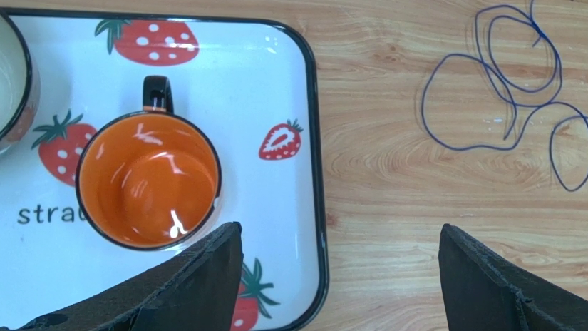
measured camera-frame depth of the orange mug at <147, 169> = 36.3 centimetres
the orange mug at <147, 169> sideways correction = left: 15.4 centimetres
